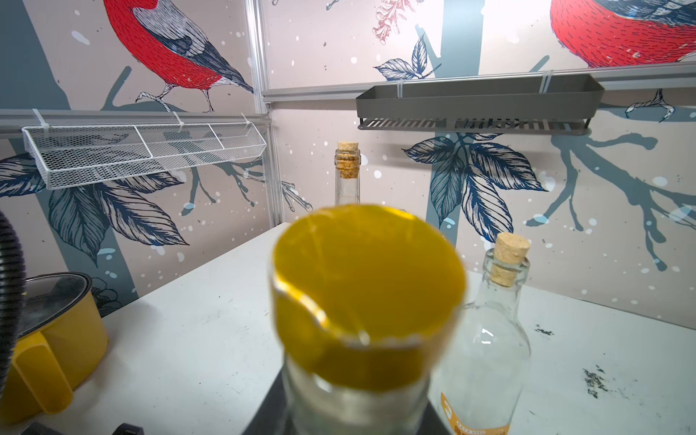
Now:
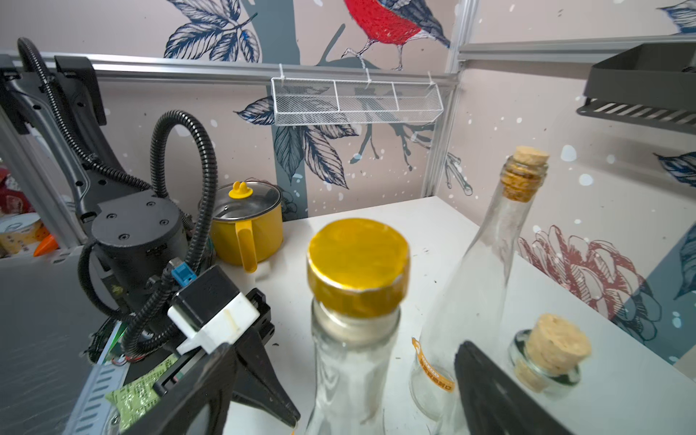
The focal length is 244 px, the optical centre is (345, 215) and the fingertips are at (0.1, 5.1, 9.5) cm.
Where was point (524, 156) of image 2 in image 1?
[345, 145]
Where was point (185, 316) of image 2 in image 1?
out of view
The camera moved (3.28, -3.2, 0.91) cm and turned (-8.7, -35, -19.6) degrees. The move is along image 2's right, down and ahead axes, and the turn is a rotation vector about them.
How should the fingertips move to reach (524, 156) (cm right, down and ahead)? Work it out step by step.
Same point in image 1: (345, 145)
Lens distortion: small, but non-square pixels can throw off triangulation
Depth ≈ 18.0 cm
Right of the camera ≈ 13.2 cm
Down from the camera ≈ -4.1 cm
Offset = (right, down, depth) - fingertips = (13.2, -4.1, 18.0) - (0.1, 5.1, 9.5) = (13.1, -9.2, 8.5) cm
Between the fingers? no
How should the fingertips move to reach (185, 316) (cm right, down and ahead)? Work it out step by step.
Same point in image 1: out of view, so can't triangulate
Depth ≈ 15.2 cm
Right of the camera ≈ -10.0 cm
Down from the camera ≈ 5.9 cm
Offset = (right, down, depth) - fingertips = (-10.0, 5.9, 15.2) - (0.1, 5.1, 9.5) = (-10.1, 0.8, 5.7) cm
Between the fingers? no
